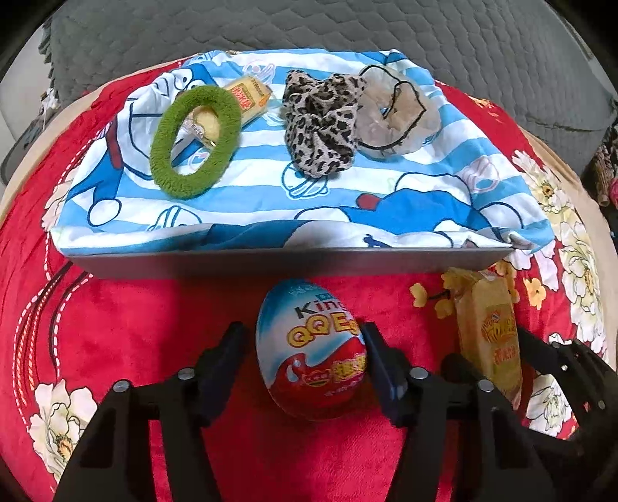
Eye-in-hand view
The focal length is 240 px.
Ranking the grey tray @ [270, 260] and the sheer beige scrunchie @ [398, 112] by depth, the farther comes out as the sheer beige scrunchie.
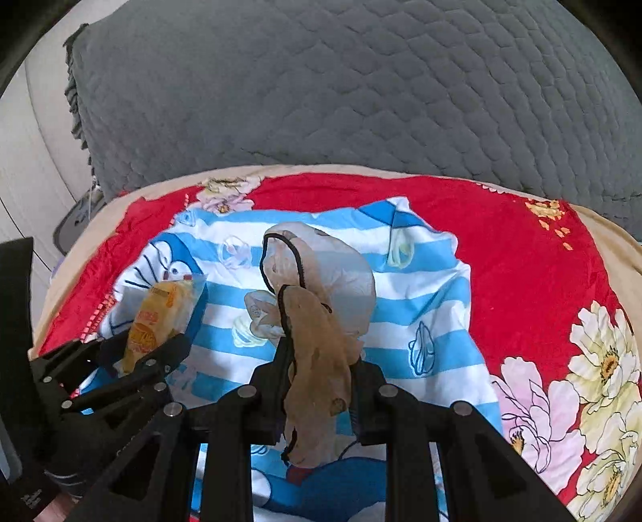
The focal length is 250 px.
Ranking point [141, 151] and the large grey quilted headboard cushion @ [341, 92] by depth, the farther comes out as point [141, 151].
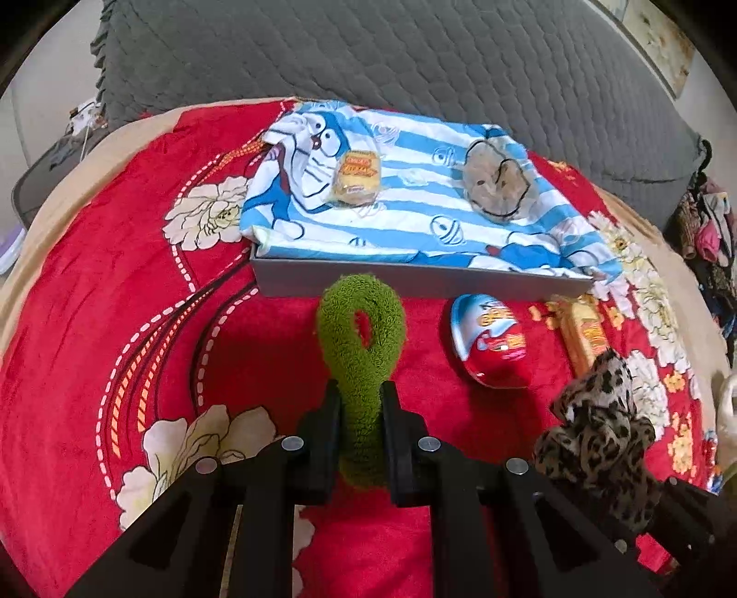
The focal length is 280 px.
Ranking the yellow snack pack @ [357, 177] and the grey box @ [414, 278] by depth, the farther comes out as the yellow snack pack.
